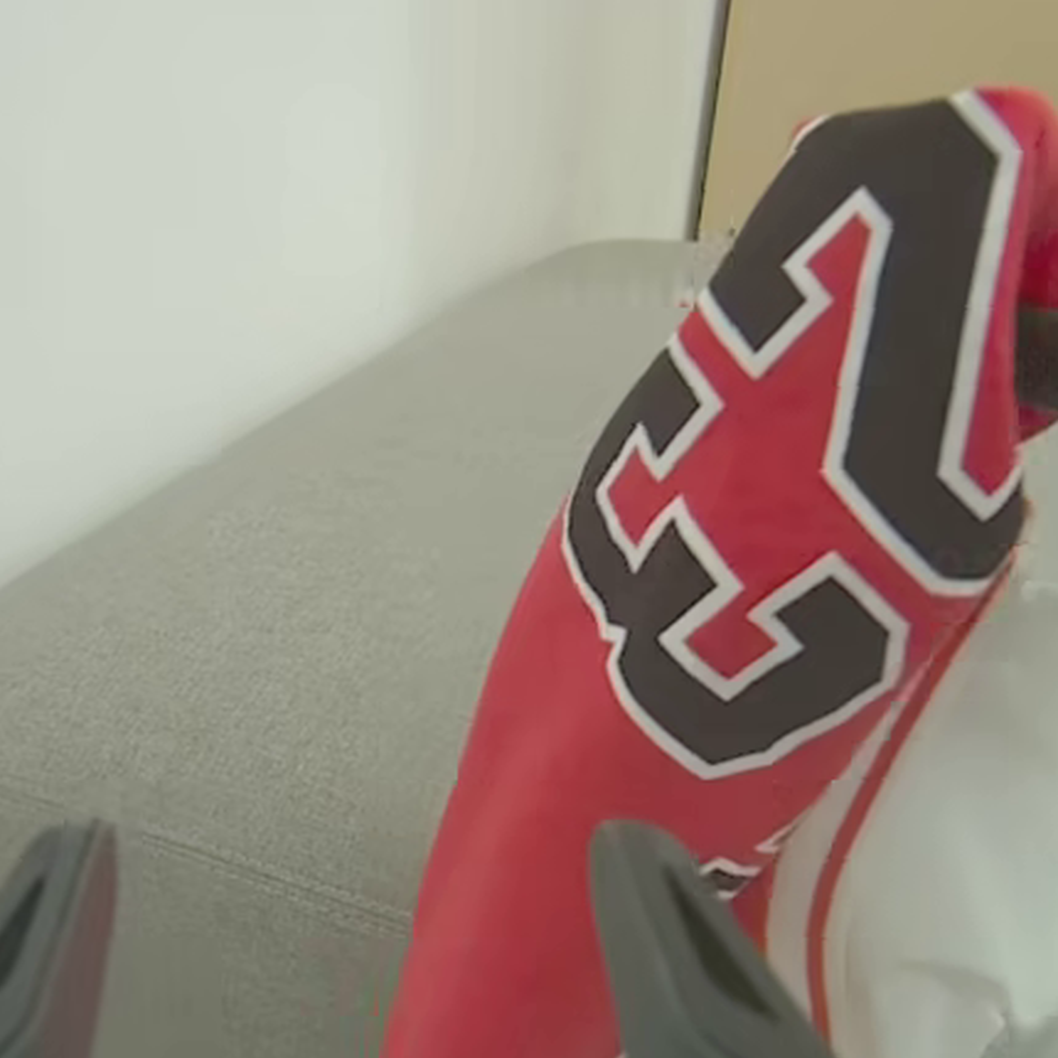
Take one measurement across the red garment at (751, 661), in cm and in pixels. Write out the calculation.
Actual size ≈ 6.1 cm
Edges: (555, 529), (863, 737)
Size in pixels = √((863 − 555)² + (737 − 529)²) = 372 px
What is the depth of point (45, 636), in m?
0.552
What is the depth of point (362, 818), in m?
0.450
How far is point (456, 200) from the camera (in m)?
1.081
